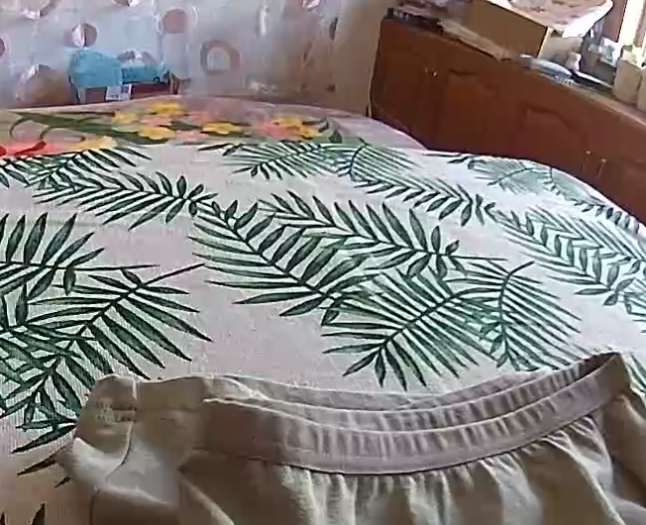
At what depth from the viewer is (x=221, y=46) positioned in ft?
6.541

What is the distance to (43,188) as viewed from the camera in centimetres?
33.7

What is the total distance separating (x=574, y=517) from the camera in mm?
171

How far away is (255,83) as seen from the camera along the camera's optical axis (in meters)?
2.100

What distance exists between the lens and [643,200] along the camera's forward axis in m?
1.404

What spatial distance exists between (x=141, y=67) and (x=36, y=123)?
0.794 metres

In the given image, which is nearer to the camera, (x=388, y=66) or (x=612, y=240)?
(x=612, y=240)

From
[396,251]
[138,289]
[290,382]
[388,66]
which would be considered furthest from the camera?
[388,66]

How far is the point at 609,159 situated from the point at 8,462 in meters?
1.603

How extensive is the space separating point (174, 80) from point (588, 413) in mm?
1928

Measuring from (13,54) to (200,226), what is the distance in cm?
177.2

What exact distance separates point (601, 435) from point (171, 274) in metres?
0.194

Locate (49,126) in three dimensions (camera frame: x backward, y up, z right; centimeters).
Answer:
(-114.5, 30.2, -53.5)

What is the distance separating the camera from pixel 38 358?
0.212 m

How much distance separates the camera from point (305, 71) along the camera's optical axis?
2.160m

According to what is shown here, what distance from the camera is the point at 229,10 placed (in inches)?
76.68

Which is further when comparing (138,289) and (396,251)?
(396,251)

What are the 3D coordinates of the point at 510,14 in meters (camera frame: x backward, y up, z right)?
(-1.784, 0.813, 0.593)

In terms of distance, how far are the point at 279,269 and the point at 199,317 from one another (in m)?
0.057

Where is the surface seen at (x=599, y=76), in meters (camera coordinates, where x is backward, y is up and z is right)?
(-1.767, 0.635, 0.872)

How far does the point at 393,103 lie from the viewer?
2.209 m

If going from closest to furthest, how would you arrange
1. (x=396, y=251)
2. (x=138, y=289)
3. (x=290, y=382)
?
(x=290, y=382), (x=138, y=289), (x=396, y=251)

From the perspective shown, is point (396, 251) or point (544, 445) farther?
point (396, 251)
